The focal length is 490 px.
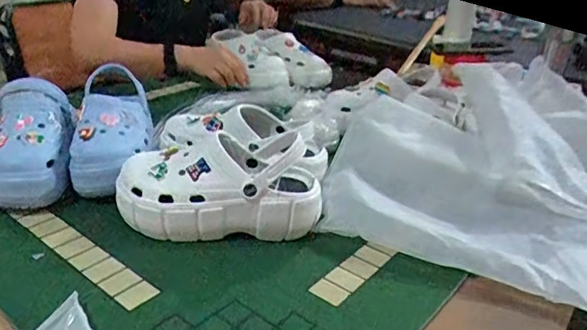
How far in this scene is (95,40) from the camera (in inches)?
45.48

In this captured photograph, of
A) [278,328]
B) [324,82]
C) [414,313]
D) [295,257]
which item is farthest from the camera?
[324,82]

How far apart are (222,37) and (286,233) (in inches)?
31.98

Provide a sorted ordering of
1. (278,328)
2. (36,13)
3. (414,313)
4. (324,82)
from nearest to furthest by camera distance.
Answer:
(278,328), (414,313), (324,82), (36,13)

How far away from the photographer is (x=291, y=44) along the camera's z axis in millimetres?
1345

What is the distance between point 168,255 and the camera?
0.587 meters

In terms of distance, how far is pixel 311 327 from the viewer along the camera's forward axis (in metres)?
0.501

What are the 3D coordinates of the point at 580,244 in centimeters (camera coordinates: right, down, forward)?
(39.1, 10.9, 66.4)

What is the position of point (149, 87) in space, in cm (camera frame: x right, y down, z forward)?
(-34.8, -18.8, 117.7)

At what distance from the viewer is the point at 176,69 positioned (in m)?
1.136

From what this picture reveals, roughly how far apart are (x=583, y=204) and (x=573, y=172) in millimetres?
54

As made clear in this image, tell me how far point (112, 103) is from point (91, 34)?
0.483m

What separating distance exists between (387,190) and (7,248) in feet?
1.649

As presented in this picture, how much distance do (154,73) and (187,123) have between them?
415 mm

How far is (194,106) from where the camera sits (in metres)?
1.020

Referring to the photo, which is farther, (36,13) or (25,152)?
(36,13)

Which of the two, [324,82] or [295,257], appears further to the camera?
[324,82]

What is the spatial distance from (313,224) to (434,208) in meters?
0.192

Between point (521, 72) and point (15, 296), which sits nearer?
point (15, 296)

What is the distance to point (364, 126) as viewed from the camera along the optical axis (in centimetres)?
83.5

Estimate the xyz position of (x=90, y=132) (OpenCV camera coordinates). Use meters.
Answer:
(-0.289, -0.047, 0.693)

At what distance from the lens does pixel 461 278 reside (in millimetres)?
591

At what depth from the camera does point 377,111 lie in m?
0.808
